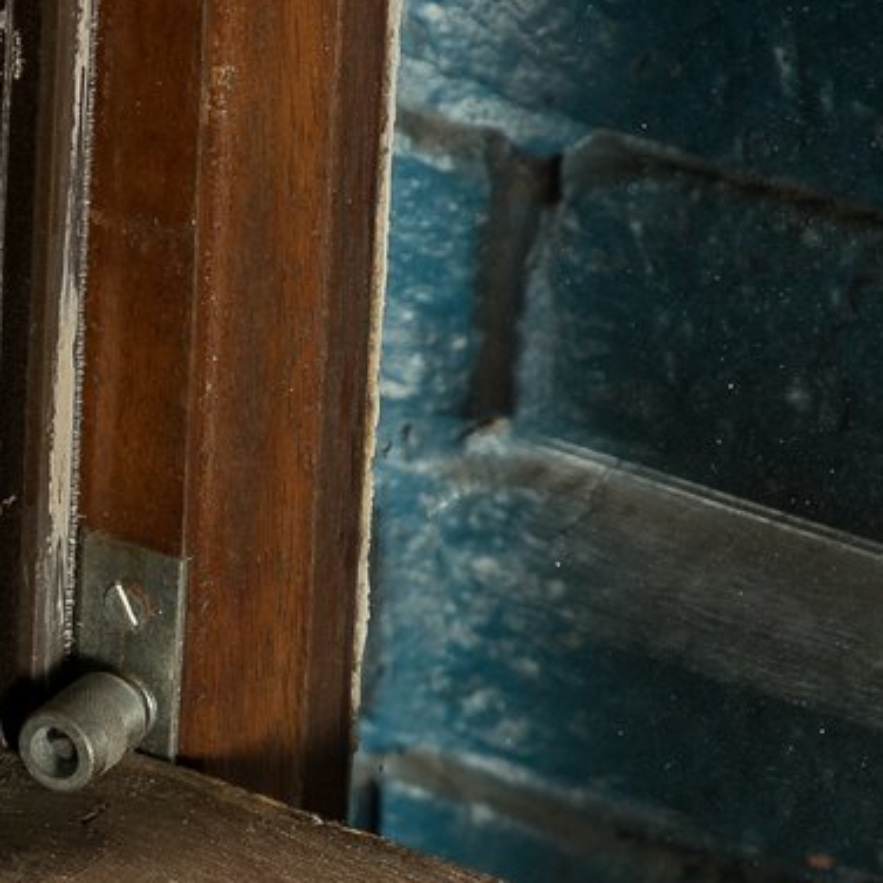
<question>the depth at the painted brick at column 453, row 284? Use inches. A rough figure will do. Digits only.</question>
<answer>45</answer>
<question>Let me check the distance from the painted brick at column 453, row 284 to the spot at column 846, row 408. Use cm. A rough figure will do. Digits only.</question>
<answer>10</answer>
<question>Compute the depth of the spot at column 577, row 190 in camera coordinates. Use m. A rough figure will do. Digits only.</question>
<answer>1.12</answer>
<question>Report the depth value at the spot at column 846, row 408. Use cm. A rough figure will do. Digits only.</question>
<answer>109</answer>
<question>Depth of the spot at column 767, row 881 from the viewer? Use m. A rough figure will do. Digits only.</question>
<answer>1.13</answer>
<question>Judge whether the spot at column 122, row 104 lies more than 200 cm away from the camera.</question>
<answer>No.</answer>
